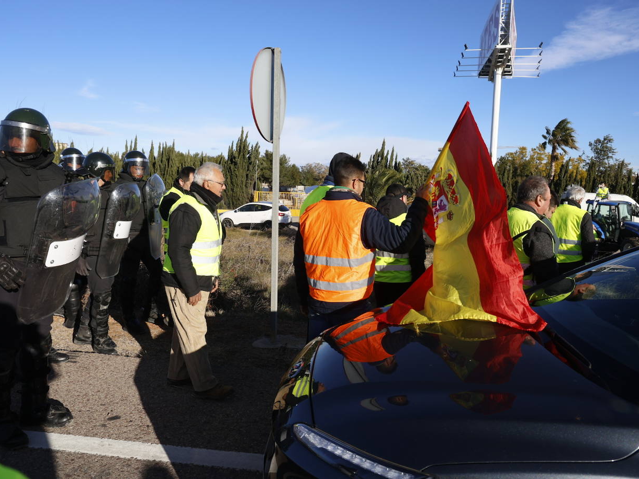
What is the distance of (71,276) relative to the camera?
337 cm

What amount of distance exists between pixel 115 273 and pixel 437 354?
12.9 ft

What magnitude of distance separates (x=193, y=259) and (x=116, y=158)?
2887 centimetres

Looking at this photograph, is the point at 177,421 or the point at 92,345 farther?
the point at 92,345

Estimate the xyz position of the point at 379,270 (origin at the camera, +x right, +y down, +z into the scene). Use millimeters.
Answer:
(566, 291, 4695)

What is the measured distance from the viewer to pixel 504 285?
8.88 feet

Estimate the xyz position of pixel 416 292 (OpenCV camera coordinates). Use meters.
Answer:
(0.62, 0.33, 3.15)

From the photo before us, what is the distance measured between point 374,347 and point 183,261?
179cm

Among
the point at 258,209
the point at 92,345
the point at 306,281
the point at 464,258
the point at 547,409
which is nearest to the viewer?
the point at 547,409

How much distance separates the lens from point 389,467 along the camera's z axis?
1.66 metres

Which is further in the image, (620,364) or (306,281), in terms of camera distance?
(306,281)

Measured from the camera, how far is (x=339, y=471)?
1.72 meters

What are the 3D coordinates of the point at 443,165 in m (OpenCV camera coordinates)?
(0.81, -0.48, 3.23)

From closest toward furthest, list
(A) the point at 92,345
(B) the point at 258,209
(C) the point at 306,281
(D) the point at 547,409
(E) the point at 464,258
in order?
(D) the point at 547,409 → (E) the point at 464,258 → (C) the point at 306,281 → (A) the point at 92,345 → (B) the point at 258,209

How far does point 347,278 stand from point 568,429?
1774 millimetres

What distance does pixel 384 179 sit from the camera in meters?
17.8

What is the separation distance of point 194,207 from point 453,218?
74.4 inches

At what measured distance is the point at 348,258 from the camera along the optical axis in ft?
10.6

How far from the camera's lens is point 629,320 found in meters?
2.52

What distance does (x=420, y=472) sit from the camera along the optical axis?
5.30 ft

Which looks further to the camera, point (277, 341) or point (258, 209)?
point (258, 209)

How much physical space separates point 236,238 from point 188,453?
1161cm

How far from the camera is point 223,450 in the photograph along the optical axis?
3105 mm
